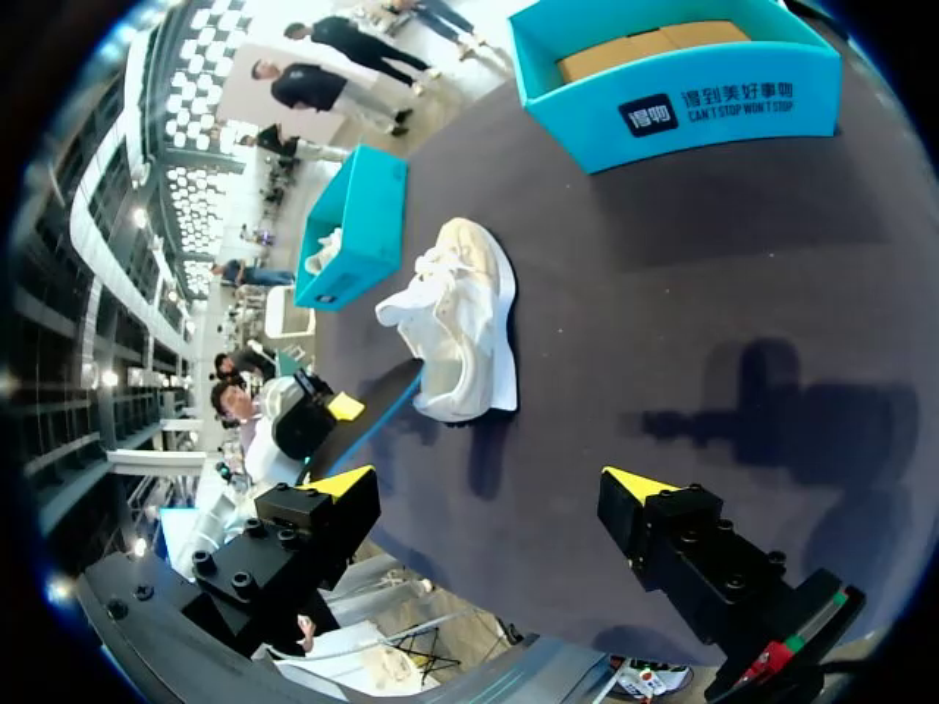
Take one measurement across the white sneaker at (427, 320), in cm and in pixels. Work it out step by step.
Physical size ≈ 15.6 cm
Opposite edges: (380, 321), (507, 319)
Apparent size = √((507 - 380)² + (321 - 319)²) = 127 px
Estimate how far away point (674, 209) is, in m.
0.261
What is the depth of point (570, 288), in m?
0.348
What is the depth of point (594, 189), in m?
0.324
